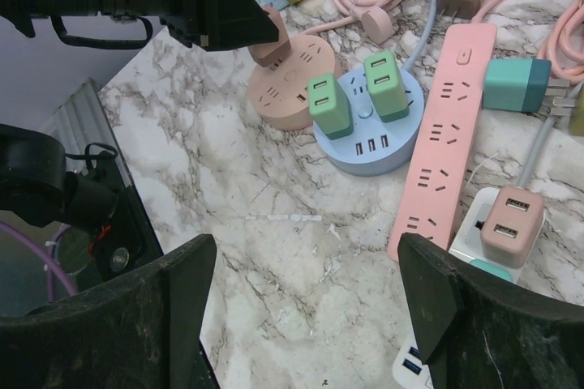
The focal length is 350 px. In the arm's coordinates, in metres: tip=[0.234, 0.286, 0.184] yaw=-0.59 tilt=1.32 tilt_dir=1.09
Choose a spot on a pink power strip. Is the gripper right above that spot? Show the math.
Pink power strip: at (429, 200)
Where the gripper would land: (392, 294)
Offset right in the picture ≈ 0.043 m
Offset up in the picture ≈ 0.067 m
Picture right, in the arm's axes = (cos(yaw), sin(yaw)) = (cos(-0.59), sin(-0.59)) = (0.831, -0.556)
Picture up, in the arm's axes = (-sin(yaw), cos(yaw)) = (0.556, 0.831)
Move = offset right × picture right + offset up × picture up = 0.043 × (0.831, -0.556) + 0.067 × (0.556, 0.831) = (0.073, 0.032) m
Goal = tip + move = (0.234, 0.286) + (0.073, 0.032) = (0.307, 0.318) m
Distance to move = √(0.073² + 0.032²) = 0.080 m
Lined up (within 0.02 m)? 0.080 ≥ 0.02, so no
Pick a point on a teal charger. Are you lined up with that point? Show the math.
Teal charger: at (517, 76)
Where the gripper would land: (392, 294)
Offset right in the picture ≈ 0.123 m
Offset up in the picture ≈ 0.152 m
Picture right, in the arm's axes = (cos(yaw), sin(yaw)) = (cos(-0.59), sin(-0.59)) = (0.831, -0.556)
Picture up, in the arm's axes = (-sin(yaw), cos(yaw)) = (0.556, 0.831)
Move = offset right × picture right + offset up × picture up = 0.123 × (0.831, -0.556) + 0.152 × (0.556, 0.831) = (0.187, 0.058) m
Goal = tip + move = (0.234, 0.286) + (0.187, 0.058) = (0.421, 0.344) m
Distance to move = √(0.187² + 0.058²) = 0.196 m
Lined up (within 0.02 m)? 0.196 ≥ 0.02, so no
